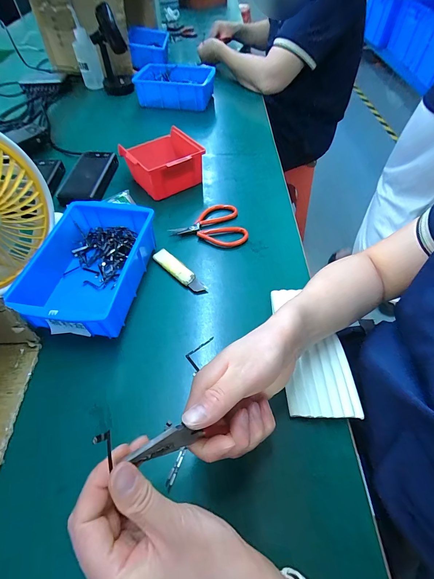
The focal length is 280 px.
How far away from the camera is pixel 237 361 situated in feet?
0.727

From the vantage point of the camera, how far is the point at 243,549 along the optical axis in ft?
0.548

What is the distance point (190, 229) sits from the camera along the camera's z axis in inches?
18.95

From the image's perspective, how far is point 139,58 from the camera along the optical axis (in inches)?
37.08

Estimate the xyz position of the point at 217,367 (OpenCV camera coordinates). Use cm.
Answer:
(0.1, 6.2, 22.4)

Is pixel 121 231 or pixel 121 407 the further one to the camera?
pixel 121 231

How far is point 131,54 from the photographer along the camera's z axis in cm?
89.8

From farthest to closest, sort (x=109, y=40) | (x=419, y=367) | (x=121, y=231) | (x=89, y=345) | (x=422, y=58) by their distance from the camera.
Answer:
(x=422, y=58) > (x=109, y=40) > (x=121, y=231) > (x=89, y=345) > (x=419, y=367)

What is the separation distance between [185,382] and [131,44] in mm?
1076

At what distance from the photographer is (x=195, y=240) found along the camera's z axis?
1.573 feet

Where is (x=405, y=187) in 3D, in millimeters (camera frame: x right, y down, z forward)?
(665, -358, 997)

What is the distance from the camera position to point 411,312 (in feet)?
0.950

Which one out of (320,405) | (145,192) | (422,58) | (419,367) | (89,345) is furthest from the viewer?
(422,58)

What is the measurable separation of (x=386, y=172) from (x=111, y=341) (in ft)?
3.646

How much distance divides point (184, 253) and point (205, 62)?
84.9cm

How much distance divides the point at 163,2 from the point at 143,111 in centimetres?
121.5

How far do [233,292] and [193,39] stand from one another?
1.343 meters

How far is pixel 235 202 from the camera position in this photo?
20.86 inches

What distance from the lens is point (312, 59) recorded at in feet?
2.535

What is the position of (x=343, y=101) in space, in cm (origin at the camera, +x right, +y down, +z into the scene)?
(43.8, -65.4, 98.3)

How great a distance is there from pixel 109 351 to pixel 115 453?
198 millimetres

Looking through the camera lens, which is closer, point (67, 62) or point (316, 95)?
point (316, 95)

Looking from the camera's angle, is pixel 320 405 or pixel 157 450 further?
pixel 320 405
